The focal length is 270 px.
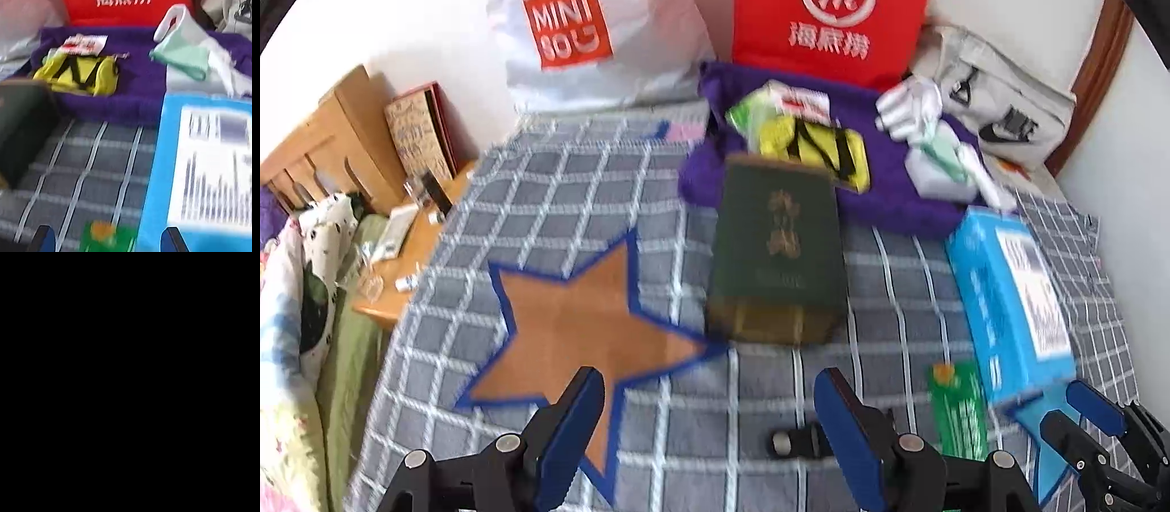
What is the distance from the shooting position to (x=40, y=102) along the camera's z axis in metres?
0.28

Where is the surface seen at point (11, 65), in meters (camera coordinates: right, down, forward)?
(-0.215, -0.121, 0.471)

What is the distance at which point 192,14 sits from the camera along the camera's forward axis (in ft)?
1.38

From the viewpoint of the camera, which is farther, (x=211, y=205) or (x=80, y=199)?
(x=80, y=199)

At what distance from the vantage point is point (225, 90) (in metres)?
0.30

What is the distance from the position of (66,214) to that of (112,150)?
0.09m

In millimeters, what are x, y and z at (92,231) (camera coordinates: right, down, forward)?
(-28, 89, 214)

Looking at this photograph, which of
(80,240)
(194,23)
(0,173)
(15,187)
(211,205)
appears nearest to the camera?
(211,205)

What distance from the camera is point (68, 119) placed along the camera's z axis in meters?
0.33

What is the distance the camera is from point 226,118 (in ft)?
0.71

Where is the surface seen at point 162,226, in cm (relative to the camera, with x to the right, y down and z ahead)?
(2.3, 6.1, 15.4)

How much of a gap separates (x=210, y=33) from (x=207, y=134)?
0.877 feet

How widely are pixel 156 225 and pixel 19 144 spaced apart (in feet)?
0.56

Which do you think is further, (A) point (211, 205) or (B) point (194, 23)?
(B) point (194, 23)

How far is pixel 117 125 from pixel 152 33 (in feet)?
0.68

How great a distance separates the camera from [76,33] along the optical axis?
0.47 meters

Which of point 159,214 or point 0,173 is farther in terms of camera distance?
point 0,173

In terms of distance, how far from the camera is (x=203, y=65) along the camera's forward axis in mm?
311

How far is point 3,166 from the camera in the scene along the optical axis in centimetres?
23.7

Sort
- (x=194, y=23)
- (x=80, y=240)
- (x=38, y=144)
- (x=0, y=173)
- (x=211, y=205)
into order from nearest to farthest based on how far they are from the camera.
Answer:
(x=211, y=205)
(x=80, y=240)
(x=0, y=173)
(x=38, y=144)
(x=194, y=23)

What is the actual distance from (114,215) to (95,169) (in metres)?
0.06

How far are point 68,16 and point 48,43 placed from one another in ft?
0.35

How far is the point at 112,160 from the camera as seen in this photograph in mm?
271
